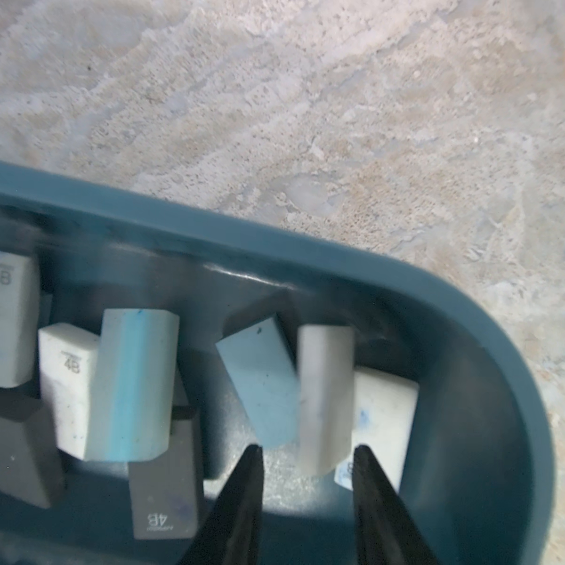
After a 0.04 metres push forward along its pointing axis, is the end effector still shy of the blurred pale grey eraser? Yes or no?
no

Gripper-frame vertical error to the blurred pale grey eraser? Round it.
0.01 metres up

